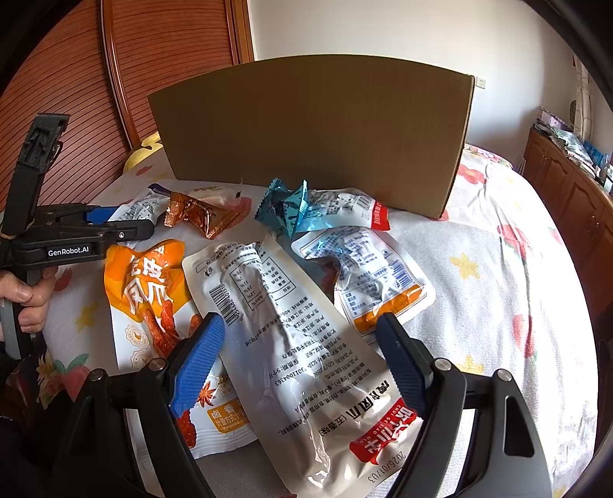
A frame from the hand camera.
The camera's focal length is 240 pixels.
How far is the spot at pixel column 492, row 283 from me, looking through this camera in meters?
About 0.119 m

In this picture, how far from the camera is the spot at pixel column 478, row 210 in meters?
About 0.170 m

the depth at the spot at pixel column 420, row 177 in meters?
About 0.144 m

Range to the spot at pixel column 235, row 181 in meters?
About 0.217 m

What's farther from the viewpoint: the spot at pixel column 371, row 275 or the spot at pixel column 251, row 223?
The spot at pixel column 251, row 223

